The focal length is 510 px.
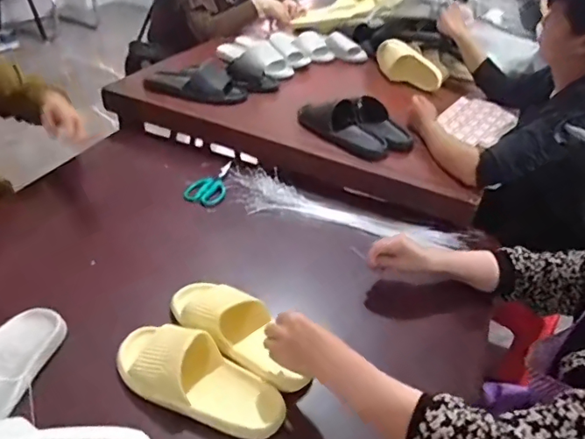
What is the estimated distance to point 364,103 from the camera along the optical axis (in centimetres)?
130.5

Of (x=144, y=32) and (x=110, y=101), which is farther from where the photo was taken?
(x=144, y=32)

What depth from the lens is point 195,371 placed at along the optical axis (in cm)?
70.5

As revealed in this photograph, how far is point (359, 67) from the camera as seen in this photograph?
5.385 feet

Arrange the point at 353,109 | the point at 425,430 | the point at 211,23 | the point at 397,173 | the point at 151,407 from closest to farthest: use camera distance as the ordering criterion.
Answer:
1. the point at 425,430
2. the point at 151,407
3. the point at 397,173
4. the point at 353,109
5. the point at 211,23

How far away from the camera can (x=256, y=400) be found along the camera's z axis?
691 mm

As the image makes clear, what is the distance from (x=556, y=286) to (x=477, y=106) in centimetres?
70.5

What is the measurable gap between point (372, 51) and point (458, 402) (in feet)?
4.515

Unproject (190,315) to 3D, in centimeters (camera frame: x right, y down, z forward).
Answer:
(-16.1, 15.0, 79.7)

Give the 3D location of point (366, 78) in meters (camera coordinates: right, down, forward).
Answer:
(0.236, -0.449, 1.614)

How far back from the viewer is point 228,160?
1.223m

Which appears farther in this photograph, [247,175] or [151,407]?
[247,175]

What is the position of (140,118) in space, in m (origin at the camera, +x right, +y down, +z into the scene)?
(-0.400, -0.265, 1.340)

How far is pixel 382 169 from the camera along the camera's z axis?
43.57 inches

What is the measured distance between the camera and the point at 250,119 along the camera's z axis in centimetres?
132.2

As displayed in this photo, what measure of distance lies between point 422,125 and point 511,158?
9.98 inches

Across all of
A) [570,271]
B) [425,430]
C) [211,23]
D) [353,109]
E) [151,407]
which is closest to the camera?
[425,430]

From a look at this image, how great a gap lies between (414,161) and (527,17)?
0.950m

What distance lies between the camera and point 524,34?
1.774 meters

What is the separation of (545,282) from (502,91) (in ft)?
2.529

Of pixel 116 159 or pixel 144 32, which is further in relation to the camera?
pixel 144 32

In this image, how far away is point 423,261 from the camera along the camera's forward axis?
2.895 feet

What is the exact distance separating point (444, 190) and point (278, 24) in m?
1.063
